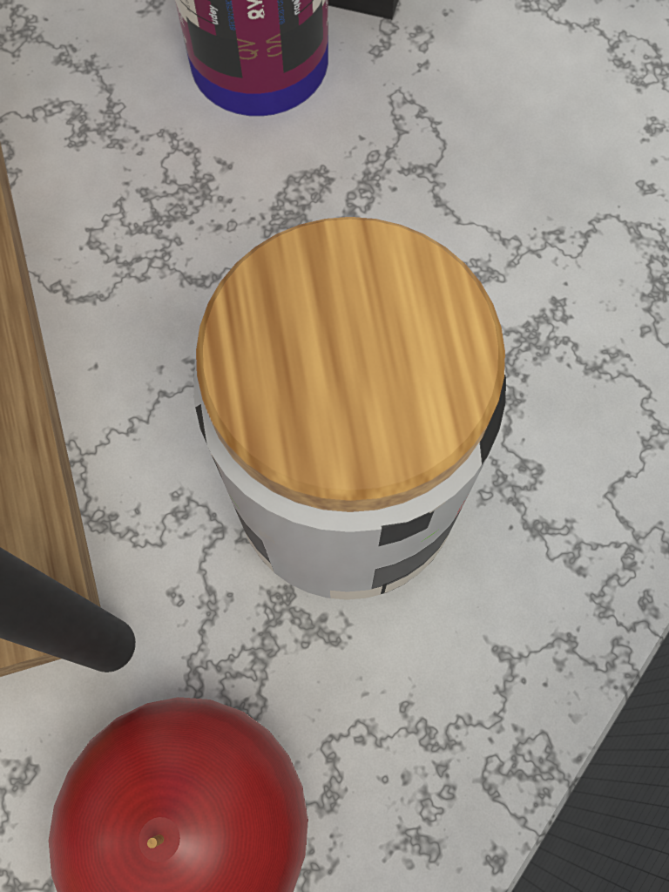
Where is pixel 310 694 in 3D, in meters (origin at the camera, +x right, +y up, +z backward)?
(-0.009, -0.090, -0.330)

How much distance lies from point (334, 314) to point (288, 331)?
0.01 meters

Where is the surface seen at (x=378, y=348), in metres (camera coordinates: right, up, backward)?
(0.011, 0.024, -0.225)

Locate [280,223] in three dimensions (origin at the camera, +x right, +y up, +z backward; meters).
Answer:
(-0.023, 0.096, -0.392)

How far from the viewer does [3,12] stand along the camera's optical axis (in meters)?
0.43

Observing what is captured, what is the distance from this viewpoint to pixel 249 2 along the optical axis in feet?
1.14

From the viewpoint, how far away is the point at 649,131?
15.96 inches

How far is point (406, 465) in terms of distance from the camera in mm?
216

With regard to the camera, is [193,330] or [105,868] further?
[193,330]

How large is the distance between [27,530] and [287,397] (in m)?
0.15

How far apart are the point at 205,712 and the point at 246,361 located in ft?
0.38

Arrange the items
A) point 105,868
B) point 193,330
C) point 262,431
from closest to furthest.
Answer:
point 262,431, point 105,868, point 193,330

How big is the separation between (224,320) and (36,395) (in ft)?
0.49

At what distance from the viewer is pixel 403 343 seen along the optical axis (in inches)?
8.89

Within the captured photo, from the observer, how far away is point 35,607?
0.745 feet

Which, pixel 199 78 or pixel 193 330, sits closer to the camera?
pixel 193 330

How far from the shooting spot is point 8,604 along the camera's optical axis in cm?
21.1

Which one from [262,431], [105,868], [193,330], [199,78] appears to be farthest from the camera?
[199,78]

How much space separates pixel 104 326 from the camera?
0.38 meters

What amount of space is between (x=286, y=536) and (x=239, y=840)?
85 mm

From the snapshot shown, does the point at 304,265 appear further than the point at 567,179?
No

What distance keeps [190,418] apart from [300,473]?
157 mm

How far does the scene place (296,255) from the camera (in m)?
0.23
